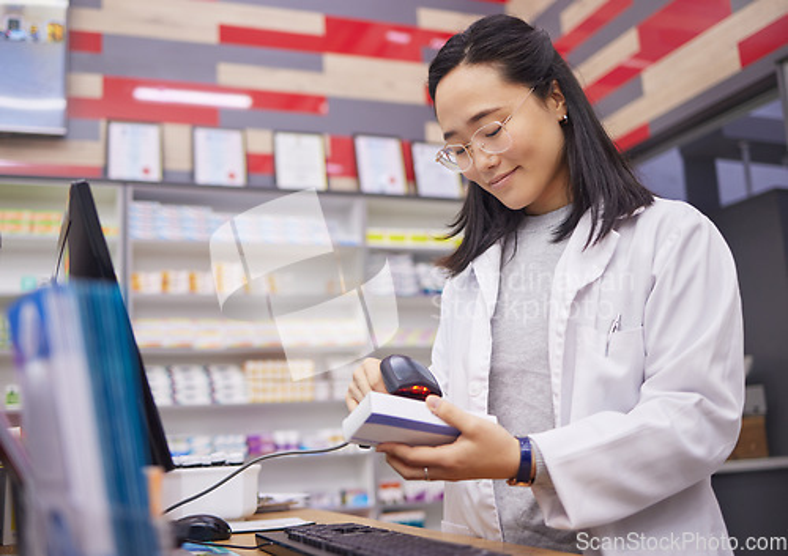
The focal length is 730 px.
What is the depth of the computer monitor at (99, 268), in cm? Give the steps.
Opposite edges: (77, 180), (166, 472)
Actual span ≈ 38.4 cm
Span in the image = sqrt((166 - 77)^2 + (472 - 180)^2) = 305 px
Distance from the camera = focal length * actual span / span in the image = 730 * 38.4 / 305 = 91.9 cm
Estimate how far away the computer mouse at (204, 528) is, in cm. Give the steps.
Opposite edges: (171, 532), (228, 524)
Actual span ≈ 8.9 cm
Span in the image = sqrt((228 - 171)^2 + (532 - 524)^2) = 58 px
Distance from the camera = focal length * actual span / span in the image = 730 * 8.9 / 58 = 112.0 cm
